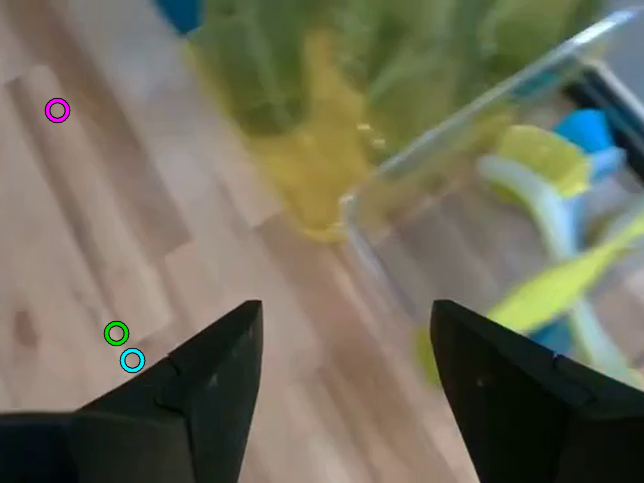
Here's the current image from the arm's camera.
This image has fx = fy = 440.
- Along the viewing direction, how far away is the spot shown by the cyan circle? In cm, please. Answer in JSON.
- {"result_cm": 32.8}
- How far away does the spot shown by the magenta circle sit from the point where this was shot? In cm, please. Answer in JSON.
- {"result_cm": 38.3}
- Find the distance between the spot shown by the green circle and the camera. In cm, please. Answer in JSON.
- {"result_cm": 33.3}
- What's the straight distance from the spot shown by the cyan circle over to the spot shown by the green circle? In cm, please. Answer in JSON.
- {"result_cm": 2.5}
